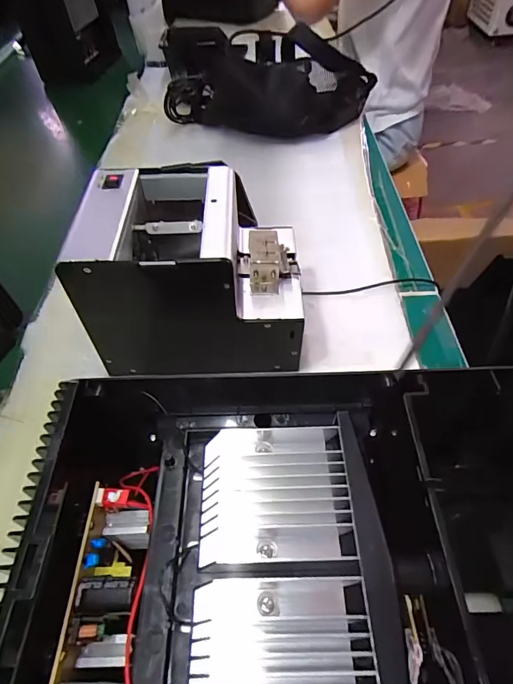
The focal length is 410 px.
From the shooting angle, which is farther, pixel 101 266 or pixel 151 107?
pixel 151 107

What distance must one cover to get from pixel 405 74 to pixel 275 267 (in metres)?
0.983

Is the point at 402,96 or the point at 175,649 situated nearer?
the point at 175,649

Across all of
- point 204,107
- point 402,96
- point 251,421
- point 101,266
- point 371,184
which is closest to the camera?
point 251,421

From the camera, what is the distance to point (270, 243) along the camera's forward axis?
358 mm

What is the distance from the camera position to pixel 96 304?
31.4 cm

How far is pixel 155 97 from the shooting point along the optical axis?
89.2cm

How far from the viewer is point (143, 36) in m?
0.888

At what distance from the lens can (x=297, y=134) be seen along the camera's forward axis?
673 millimetres

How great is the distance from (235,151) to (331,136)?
0.163 metres

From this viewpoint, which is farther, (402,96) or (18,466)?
(402,96)

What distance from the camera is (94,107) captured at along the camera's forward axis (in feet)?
3.237

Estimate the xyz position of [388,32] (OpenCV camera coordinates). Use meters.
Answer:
(0.298, -0.700, 0.925)

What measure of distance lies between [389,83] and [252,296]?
98.0 cm

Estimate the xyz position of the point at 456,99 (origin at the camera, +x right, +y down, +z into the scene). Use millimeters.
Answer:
(1142, -1380, 2341)

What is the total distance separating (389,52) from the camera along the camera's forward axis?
0.972m

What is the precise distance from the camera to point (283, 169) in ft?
2.044

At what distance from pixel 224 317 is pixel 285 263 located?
3.53 inches

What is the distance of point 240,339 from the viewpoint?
35.4 cm

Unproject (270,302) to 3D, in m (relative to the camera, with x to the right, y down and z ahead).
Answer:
(0.012, -0.034, 0.349)

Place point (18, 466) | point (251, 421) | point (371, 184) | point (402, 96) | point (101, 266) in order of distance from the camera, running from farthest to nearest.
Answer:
point (402, 96), point (371, 184), point (18, 466), point (101, 266), point (251, 421)

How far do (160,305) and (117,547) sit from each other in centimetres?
16.8

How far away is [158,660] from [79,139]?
3.486ft
